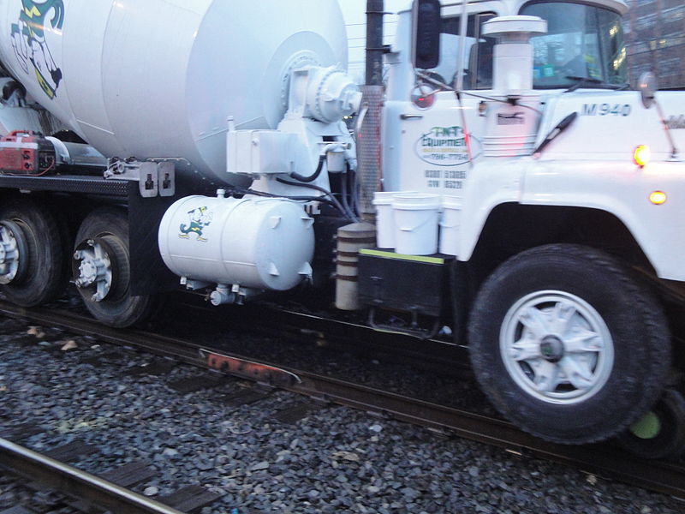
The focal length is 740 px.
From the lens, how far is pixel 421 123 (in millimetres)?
5020

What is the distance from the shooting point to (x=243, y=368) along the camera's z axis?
18.3 ft

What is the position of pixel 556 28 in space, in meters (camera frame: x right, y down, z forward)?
(1.35, -1.44, 4.67)

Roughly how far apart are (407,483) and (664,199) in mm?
1948

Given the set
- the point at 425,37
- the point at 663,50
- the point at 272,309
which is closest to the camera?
the point at 425,37

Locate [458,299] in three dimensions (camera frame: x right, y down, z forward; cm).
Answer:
(71, 26, 451)

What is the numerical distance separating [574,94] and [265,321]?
3.72 meters

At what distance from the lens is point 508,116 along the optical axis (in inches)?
175

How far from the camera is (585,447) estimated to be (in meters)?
4.16

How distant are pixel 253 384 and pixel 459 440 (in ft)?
5.71

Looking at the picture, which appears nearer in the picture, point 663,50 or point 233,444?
point 233,444

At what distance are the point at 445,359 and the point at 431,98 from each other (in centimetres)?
205

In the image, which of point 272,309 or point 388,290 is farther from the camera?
point 272,309

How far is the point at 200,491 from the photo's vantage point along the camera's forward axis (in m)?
3.83

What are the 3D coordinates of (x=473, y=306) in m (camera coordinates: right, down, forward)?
(0.76, 0.29, 4.29)

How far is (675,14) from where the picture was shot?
10.1 meters

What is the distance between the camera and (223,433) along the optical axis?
15.2 feet

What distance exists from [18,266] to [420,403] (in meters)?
4.58

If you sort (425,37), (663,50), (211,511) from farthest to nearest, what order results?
1. (663,50)
2. (425,37)
3. (211,511)

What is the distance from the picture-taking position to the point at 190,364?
595cm

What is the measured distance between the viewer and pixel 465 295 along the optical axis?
15.0ft

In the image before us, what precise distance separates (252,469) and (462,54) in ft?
9.32

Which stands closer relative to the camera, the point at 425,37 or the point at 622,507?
the point at 622,507
